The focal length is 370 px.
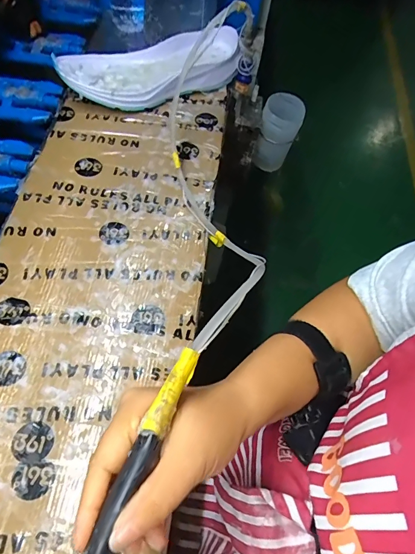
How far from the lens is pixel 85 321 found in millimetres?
385

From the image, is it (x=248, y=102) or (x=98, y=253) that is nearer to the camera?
(x=98, y=253)

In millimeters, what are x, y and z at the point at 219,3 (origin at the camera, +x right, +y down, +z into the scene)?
(19, -435, 609)

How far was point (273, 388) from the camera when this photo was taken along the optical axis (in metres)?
0.257

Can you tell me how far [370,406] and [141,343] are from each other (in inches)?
9.07

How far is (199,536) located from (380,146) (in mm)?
2368

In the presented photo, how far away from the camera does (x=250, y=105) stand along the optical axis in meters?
0.708

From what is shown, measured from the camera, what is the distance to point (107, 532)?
0.182 metres

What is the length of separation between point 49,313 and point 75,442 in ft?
0.434

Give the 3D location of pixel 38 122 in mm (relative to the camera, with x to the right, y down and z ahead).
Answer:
(-262, -238, 589)

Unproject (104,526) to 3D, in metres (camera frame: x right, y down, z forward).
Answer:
(-0.052, 0.126, 0.183)

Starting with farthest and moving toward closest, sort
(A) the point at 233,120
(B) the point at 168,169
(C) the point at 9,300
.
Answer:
(A) the point at 233,120
(B) the point at 168,169
(C) the point at 9,300

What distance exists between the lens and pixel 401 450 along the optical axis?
18.5cm

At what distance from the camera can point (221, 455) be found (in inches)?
8.07

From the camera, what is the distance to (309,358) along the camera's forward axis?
28.1cm

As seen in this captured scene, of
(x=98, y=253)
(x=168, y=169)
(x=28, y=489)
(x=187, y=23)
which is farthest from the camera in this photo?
(x=187, y=23)

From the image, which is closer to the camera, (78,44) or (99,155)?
(99,155)

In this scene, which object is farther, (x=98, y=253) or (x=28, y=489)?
(x=98, y=253)

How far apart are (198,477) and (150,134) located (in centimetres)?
46.5

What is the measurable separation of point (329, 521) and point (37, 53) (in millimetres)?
794

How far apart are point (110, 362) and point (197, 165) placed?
293 millimetres

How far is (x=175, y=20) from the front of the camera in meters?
0.588

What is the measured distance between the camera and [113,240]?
0.438 metres
